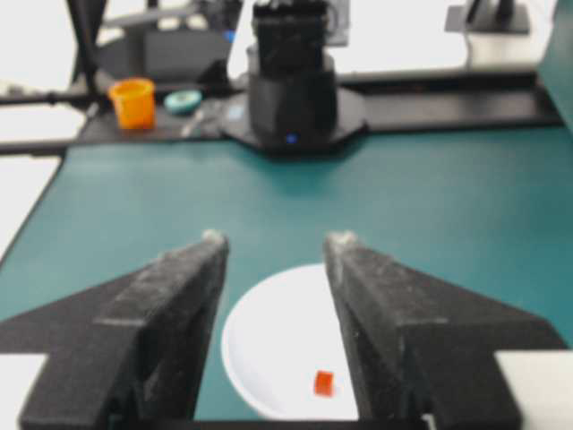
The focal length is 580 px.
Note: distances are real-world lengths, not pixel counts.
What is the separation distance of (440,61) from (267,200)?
0.631 m

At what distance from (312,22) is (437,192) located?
10.33 inches

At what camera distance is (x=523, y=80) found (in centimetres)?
94.5

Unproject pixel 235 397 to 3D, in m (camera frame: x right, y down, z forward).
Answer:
(-0.038, 0.137, 0.458)

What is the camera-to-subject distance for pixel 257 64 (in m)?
0.775

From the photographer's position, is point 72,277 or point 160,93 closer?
point 72,277

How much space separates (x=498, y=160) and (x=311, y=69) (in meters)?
0.269

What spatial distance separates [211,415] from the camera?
0.444m

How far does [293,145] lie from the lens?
0.763 metres

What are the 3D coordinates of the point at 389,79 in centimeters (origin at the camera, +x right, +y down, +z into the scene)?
(17.8, -24.0, 97.0)

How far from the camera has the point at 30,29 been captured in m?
2.011

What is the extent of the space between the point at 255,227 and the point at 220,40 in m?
1.747

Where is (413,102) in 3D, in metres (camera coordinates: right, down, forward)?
(0.204, -0.189, 0.910)

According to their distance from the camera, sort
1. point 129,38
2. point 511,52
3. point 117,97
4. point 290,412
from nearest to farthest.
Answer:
point 290,412, point 117,97, point 511,52, point 129,38

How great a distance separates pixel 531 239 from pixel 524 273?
0.197ft

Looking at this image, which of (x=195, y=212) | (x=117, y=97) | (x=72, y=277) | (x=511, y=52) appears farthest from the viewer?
(x=511, y=52)

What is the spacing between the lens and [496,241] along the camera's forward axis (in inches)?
23.85

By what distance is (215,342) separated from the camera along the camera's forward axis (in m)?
0.505

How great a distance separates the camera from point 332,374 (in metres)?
0.445

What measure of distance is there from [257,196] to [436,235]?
0.217 metres

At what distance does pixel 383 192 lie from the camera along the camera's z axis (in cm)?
69.9

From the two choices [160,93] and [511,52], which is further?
[511,52]

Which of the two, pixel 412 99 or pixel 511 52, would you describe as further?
pixel 511 52
